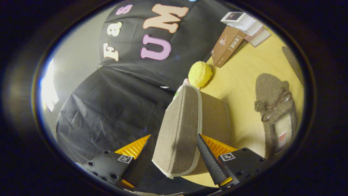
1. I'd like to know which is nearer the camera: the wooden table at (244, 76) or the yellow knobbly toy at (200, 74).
wooden table
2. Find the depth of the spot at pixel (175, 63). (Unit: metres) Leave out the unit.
0.800
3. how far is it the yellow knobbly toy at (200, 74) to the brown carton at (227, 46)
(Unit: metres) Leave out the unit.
0.215
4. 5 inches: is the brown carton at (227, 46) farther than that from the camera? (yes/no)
Yes
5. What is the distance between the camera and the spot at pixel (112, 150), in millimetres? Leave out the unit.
485
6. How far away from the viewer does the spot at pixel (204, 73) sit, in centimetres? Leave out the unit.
40.9
